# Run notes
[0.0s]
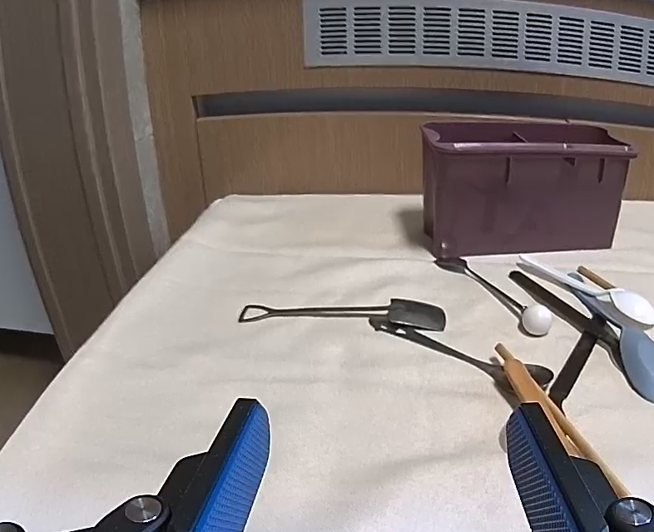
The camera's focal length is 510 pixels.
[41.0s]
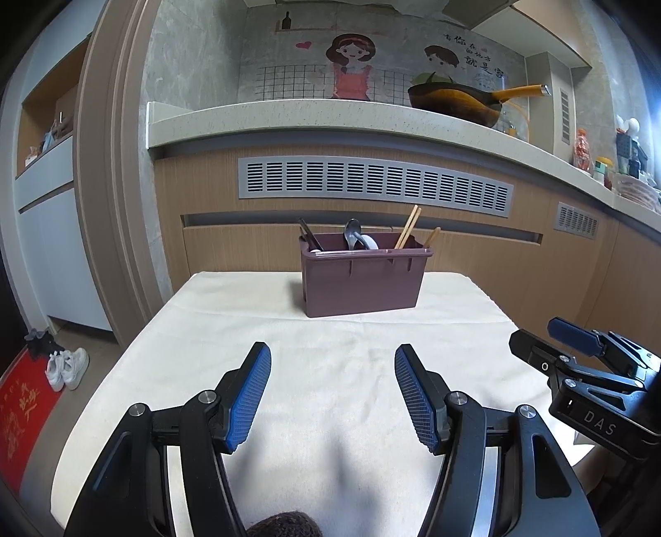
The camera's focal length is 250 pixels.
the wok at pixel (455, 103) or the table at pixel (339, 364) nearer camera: The table.
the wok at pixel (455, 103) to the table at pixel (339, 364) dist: 71 cm.
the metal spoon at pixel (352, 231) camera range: 39 cm.
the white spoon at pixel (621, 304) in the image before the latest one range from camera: 33 cm.
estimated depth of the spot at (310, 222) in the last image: 49 cm.
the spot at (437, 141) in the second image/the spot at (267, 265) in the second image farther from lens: The spot at (267, 265) in the second image.
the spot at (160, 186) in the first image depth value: 64 cm.
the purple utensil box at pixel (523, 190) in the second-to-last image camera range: 41 cm.
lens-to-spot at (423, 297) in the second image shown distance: 43 cm.
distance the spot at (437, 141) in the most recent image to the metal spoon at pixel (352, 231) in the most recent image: 25 cm.
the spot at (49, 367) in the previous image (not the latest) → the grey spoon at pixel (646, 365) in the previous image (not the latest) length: 123 cm.
